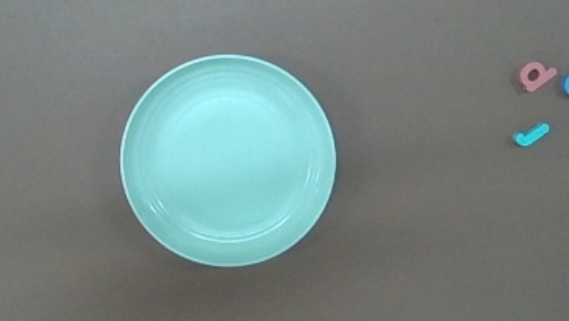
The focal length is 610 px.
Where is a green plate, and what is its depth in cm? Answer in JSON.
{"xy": [227, 146], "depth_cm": 57.4}
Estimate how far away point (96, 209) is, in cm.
58.8
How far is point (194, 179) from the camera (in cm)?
57.9
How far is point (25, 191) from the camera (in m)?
0.58
